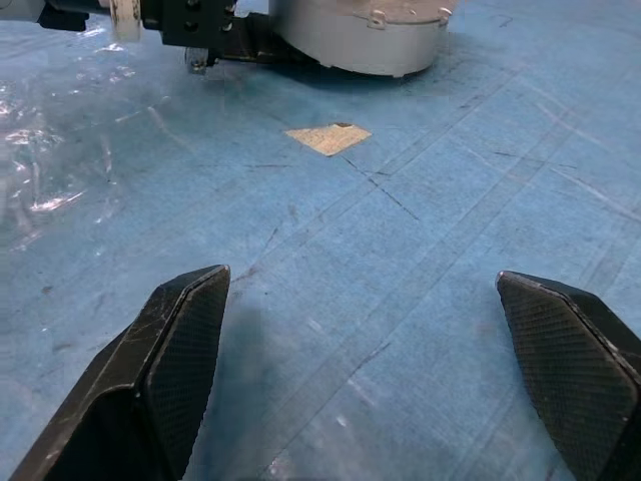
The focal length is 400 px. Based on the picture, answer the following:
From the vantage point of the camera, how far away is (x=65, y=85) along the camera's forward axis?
216mm

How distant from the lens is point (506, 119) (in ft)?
0.561

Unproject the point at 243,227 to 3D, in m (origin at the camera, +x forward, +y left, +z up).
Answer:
(0.137, 0.025, 0.005)

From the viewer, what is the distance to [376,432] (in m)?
0.091

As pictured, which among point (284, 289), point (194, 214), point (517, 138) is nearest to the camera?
point (284, 289)

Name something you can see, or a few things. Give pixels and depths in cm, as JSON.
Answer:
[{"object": "housing", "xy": [360, 30], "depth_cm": 16.6}]

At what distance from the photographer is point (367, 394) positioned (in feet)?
0.317

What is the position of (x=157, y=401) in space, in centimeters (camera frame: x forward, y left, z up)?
(6.1, 2.5, -2.5)

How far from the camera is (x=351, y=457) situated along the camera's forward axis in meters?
0.088

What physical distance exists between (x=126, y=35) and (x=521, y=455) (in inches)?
7.38

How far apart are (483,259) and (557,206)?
39mm

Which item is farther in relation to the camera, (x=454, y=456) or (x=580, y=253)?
(x=580, y=253)

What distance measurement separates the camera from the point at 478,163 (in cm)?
15.3

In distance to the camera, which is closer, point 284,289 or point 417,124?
point 284,289

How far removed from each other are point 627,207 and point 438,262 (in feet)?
0.237

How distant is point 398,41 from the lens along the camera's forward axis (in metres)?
0.169

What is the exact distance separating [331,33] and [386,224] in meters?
0.095

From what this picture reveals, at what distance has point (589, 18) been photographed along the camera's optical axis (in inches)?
9.43
